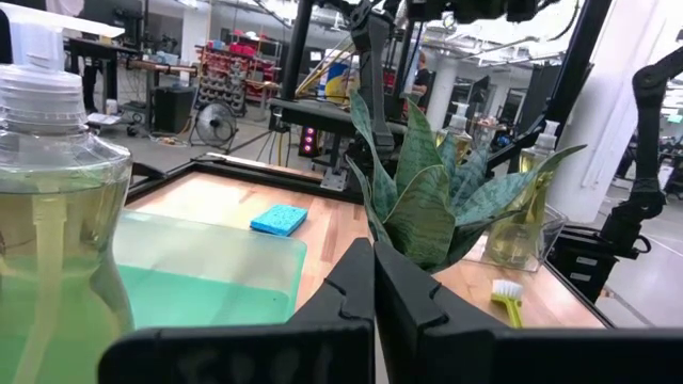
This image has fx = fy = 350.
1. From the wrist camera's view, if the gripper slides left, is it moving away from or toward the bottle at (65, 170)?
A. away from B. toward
B
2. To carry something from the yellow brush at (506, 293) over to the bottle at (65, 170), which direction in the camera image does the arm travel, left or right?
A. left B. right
A
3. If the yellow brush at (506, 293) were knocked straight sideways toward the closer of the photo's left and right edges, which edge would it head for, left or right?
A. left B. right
B
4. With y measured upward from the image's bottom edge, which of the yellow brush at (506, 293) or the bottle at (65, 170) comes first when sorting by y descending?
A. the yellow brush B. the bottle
B
